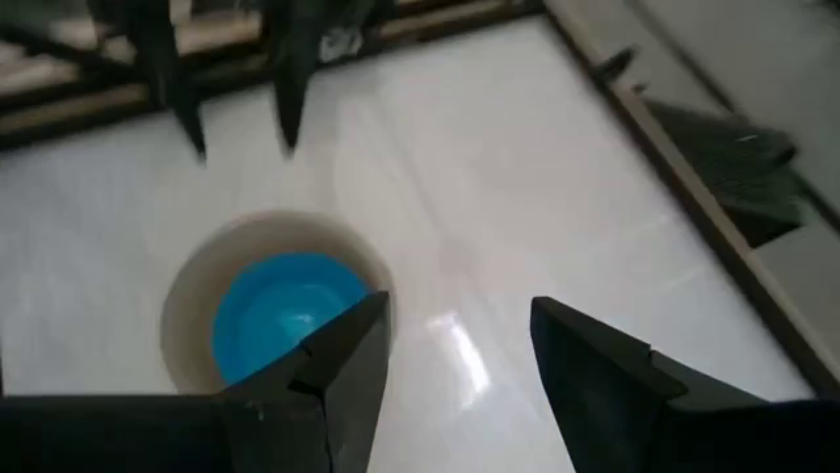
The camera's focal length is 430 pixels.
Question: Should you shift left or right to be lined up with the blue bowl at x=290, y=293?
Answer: Left

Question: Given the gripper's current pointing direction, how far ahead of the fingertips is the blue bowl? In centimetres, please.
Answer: 22.8 centimetres

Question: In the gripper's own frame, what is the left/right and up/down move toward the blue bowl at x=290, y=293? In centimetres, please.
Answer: 12.2 centimetres left, 11.7 centimetres down

